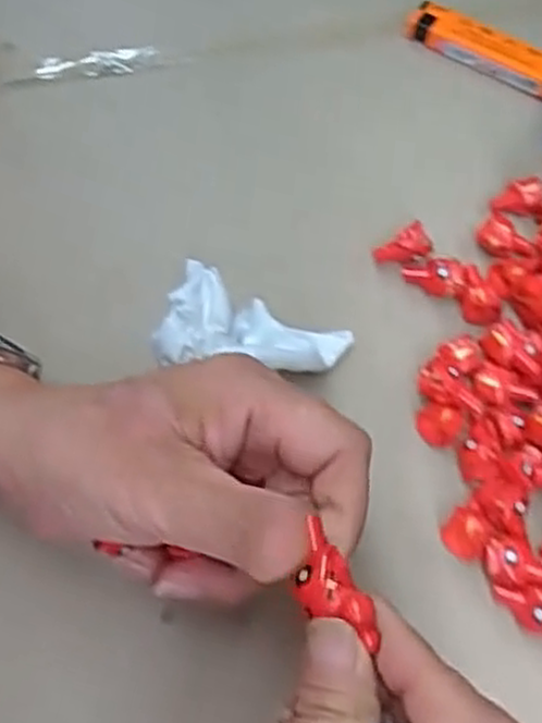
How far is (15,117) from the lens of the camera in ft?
1.320

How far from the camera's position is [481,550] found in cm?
31.9

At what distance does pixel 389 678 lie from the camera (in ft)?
0.730

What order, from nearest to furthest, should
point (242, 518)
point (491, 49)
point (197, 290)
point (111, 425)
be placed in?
1. point (242, 518)
2. point (111, 425)
3. point (197, 290)
4. point (491, 49)

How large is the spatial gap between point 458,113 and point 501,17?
7.3 cm

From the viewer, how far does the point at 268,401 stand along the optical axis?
25.6 cm

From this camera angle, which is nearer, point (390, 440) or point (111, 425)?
point (111, 425)

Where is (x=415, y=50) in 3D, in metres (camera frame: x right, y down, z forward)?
(0.074, -0.160, 0.409)

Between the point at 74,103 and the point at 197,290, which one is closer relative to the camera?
the point at 197,290

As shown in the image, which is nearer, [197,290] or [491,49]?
[197,290]

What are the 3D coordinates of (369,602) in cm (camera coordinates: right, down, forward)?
(2.6, 6.2, 23.0)

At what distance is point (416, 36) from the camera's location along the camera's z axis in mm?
409

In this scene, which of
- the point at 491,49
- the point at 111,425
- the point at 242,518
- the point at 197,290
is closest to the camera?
the point at 242,518

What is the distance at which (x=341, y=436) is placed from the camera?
10.09 inches

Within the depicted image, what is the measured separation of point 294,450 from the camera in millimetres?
257

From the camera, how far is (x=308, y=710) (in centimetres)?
22.1

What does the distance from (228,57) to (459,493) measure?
0.247m

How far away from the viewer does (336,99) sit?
0.415 meters

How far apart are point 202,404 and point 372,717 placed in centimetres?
9.4

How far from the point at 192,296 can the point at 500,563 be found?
0.151 metres

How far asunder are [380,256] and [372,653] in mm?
181

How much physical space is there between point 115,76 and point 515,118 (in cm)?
20.3

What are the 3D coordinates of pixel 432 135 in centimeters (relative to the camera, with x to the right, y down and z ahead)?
(8.5, -11.9, 42.4)
